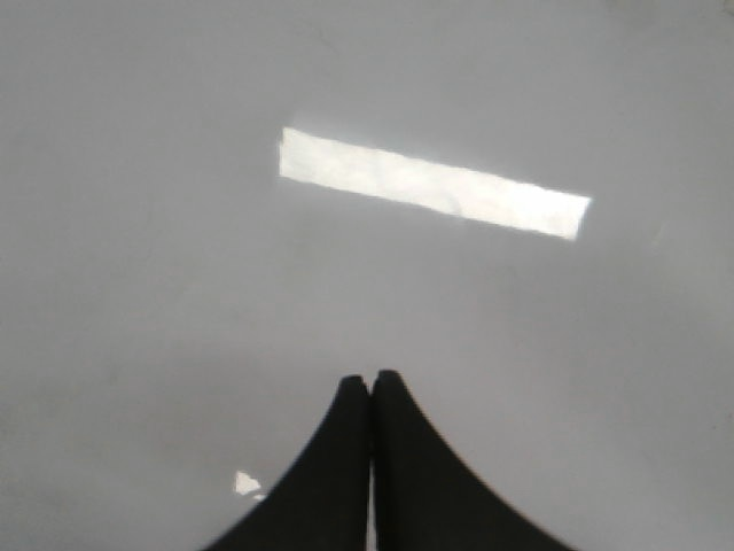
3D distance between the point at (474, 305) and the point at (593, 514)	8.9cm
distance camera to the point at (474, 305)	22.7cm
the point at (623, 315) distance from viewpoint	22.6cm
the point at (593, 514) depth value	21.4cm
the point at (641, 269) to the point at (466, 527) depth separation	15.6cm
range to the point at (410, 85)	24.3cm
the point at (572, 22) depth value	23.7cm
the point at (623, 315) to the point at (410, 85) straight line	13.0cm
